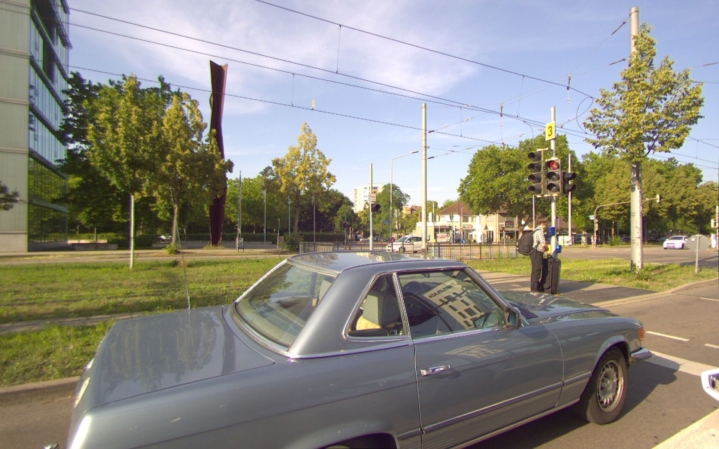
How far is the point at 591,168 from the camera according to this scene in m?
67.6

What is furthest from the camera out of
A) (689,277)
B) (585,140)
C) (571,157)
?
(571,157)

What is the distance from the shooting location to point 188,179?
26.8 metres

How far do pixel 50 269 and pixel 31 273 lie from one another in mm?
1096

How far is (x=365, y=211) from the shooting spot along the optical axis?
17.2m

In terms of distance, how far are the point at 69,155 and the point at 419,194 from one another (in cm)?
3314

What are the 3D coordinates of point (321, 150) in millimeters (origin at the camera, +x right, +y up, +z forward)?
(-3730, 6655, 33515)

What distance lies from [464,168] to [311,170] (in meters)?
34.0

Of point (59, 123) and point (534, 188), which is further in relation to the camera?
point (59, 123)

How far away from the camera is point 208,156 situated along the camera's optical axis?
27234mm

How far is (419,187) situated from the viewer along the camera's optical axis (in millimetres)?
22527

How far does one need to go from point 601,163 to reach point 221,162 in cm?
6643

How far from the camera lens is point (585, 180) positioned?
59282 mm

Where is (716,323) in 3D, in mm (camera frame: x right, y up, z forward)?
(5615, -1472, 5844)

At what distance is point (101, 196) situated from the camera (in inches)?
1267

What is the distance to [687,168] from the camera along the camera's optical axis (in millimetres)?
67847

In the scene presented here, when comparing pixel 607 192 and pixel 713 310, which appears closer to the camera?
pixel 713 310

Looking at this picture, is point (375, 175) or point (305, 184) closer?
point (375, 175)

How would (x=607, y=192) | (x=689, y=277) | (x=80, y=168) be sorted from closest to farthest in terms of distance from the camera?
(x=689, y=277) < (x=80, y=168) < (x=607, y=192)

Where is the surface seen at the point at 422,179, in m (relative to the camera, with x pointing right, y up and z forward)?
(3.64, 2.83, 22.45)

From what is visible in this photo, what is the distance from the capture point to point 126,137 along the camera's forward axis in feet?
43.9

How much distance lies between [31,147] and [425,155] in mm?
31397

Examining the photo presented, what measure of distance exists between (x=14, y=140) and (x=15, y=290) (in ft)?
92.1
